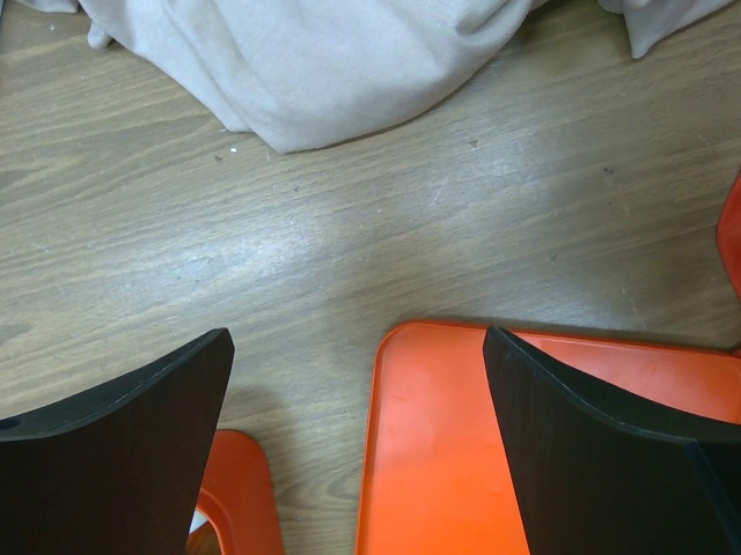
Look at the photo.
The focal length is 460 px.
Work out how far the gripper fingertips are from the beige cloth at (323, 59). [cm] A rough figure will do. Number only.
12
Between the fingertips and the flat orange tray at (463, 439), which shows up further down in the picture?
the flat orange tray at (463, 439)
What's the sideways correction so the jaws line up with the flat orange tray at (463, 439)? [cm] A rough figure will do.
right: 5
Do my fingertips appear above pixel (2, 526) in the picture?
yes
